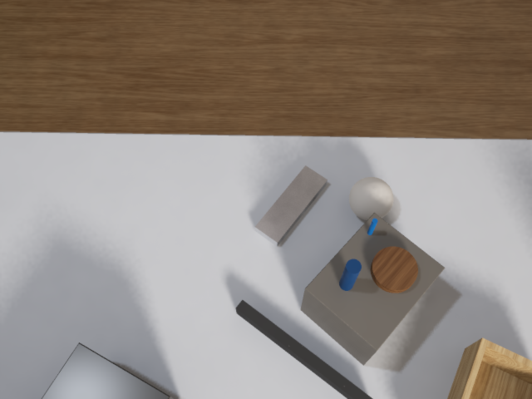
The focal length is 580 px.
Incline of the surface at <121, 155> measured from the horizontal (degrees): 0
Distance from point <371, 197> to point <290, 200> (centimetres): 7.6
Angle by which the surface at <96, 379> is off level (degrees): 0
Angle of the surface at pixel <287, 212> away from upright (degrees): 90
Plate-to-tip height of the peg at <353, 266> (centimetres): 4.2
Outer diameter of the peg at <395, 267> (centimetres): 3.5
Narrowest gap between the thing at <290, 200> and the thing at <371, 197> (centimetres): 2.6
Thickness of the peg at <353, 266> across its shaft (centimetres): 1.1
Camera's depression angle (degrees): 65
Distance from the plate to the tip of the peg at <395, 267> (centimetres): 0.8
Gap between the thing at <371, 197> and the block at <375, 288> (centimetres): 1.5
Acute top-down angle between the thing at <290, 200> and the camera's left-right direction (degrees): 53
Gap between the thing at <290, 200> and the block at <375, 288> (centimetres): 5.4
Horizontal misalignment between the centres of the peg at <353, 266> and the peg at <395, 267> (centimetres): 3.8
